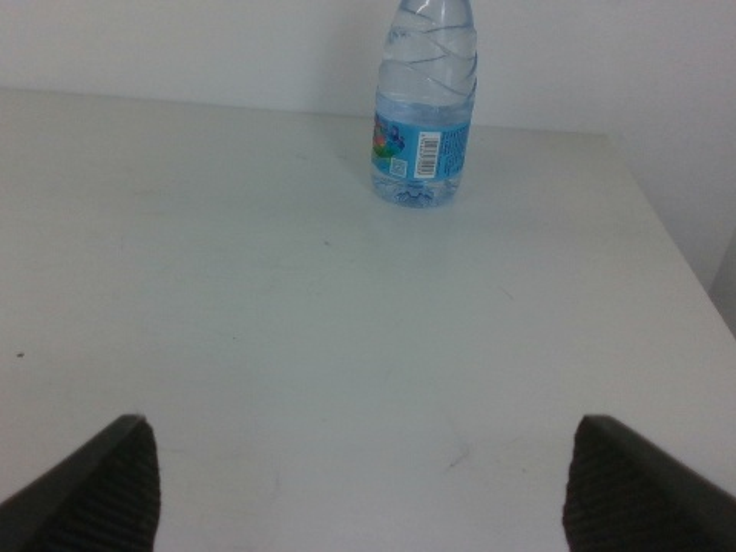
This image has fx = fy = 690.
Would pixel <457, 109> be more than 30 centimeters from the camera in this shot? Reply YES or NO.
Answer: YES
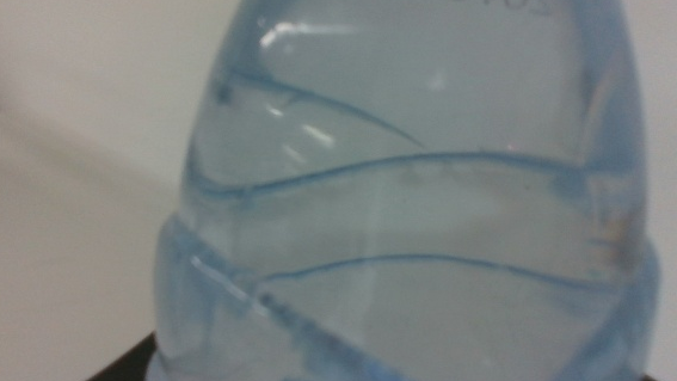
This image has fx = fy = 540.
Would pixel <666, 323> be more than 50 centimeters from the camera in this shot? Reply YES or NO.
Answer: NO
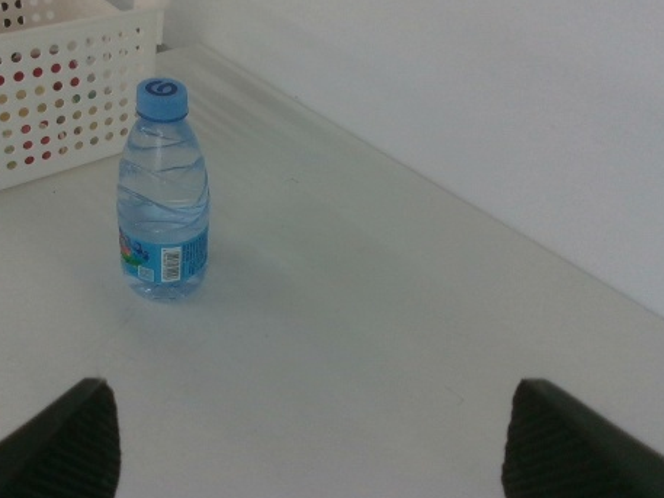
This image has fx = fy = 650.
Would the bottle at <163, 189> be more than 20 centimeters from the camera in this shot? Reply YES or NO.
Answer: YES
